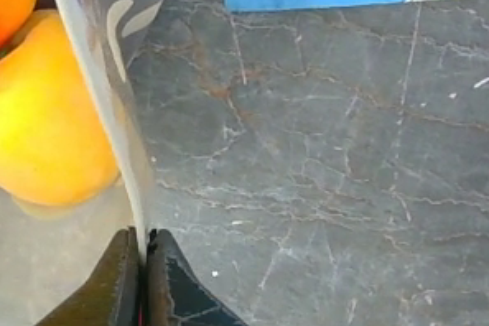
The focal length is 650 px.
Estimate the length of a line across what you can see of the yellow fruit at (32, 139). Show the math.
Physical span ≈ 5.1 cm
Endpoints: (1, 58), (59, 205)
Span in pixels = √((59 − 1)² + (205 − 58)²) = 158 px
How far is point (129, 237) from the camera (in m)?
0.136
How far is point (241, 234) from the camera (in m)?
0.307
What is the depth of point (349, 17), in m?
0.288
